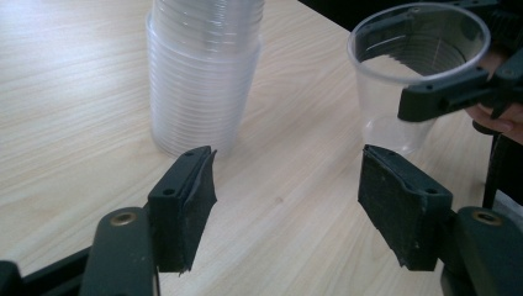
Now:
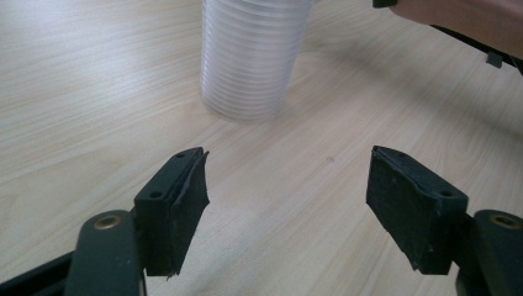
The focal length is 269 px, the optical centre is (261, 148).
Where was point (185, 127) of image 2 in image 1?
[131, 168]
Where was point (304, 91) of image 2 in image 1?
[259, 125]
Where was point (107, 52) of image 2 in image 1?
[52, 82]
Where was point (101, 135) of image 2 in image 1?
[35, 179]
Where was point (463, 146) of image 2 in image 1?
hidden
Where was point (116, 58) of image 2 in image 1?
[62, 89]
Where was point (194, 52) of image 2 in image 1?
[149, 82]
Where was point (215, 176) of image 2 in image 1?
hidden
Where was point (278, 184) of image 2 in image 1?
[224, 229]
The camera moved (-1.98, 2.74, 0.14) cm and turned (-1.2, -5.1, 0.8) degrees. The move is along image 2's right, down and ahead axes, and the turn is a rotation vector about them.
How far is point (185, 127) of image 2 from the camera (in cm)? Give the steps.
Same point in image 1: (131, 168)
Lens distortion: small
With the camera's turn undone = (131, 168) rotated by (1.2, 5.1, -0.8) degrees = (160, 163)
Parallax in y = 163 - 127 = 36 px
Pixels from centre = 163 - 148 = 15 px
Depth = (focal length · move down - pixels from centre · move ahead) / parallax = (269 · 2.74 - 15 · 0.14) / 36 = (737.06 - 2.1) / 36 = 734.96 / 36 = 20.4 cm
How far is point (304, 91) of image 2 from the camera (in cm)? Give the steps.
Same point in image 1: (259, 125)
Lens distortion: small
With the camera's turn undone = (259, 125) rotated by (1.2, 5.1, -0.8) degrees = (283, 119)
Parallax in y = 119 - 91 = 28 px
Pixels from centre = 119 - 148 = -29 px
Depth = (focal length · move down - pixels from centre · move ahead) / parallax = (269 · 2.74 - (-29) · 0.14) / 28 = (737.06 - (-4.06)) / 28 = 741.12 / 28 = 26.5 cm
